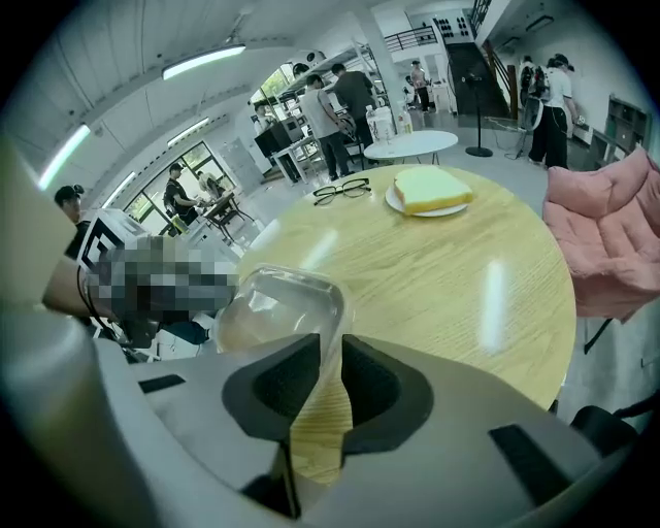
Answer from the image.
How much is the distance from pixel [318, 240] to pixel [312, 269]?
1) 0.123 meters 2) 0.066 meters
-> 2
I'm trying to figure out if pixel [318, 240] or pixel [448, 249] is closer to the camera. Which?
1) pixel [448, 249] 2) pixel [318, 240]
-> 1
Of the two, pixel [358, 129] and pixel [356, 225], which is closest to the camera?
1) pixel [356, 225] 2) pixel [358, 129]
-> 1
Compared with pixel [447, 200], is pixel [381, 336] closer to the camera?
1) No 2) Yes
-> 2
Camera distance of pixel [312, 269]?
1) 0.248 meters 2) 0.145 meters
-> 1
